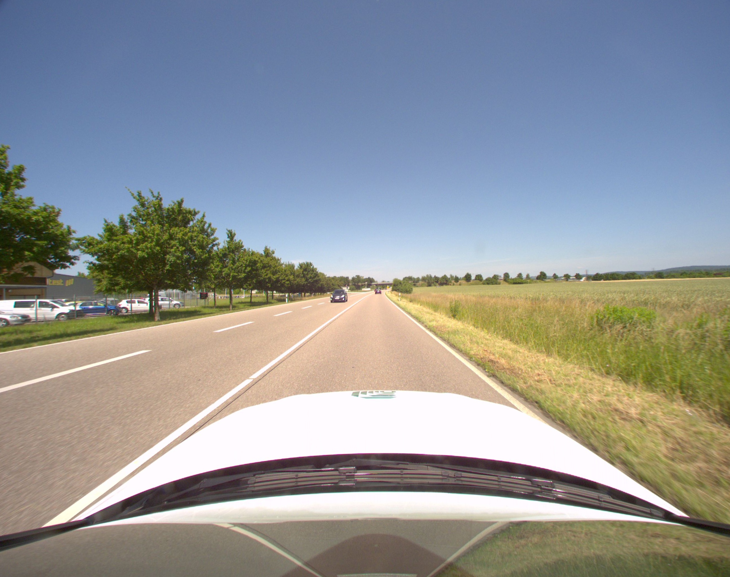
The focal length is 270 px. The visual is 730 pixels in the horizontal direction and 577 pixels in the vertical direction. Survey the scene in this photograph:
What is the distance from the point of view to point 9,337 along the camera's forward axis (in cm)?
1436

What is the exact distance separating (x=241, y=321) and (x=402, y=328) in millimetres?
8261

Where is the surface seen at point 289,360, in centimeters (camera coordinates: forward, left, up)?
(585, 174, -156)

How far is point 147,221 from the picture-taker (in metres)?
19.1

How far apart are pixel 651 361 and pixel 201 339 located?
10752 millimetres

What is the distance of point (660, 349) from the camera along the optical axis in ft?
14.2

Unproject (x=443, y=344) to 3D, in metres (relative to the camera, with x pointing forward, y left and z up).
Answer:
(7.34, -1.98, -1.53)

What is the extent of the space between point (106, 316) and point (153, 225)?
39.3 feet

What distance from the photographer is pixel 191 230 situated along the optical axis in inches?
797

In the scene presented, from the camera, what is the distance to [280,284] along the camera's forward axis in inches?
1492

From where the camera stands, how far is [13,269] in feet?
33.4

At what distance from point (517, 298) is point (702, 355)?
18425 millimetres

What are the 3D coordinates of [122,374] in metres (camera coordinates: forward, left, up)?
(5.17, 4.69, -1.63)

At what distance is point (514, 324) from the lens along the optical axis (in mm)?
9161

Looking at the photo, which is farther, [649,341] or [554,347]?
[554,347]

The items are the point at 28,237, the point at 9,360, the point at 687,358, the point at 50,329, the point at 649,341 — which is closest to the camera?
the point at 687,358

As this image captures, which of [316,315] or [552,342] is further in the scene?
[316,315]

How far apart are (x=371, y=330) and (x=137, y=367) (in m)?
6.55

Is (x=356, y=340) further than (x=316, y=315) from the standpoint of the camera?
No

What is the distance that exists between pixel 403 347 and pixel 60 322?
1024 inches

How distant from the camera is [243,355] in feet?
21.0

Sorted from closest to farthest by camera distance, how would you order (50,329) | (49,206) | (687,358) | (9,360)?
1. (687,358)
2. (9,360)
3. (49,206)
4. (50,329)

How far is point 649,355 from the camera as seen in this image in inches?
186
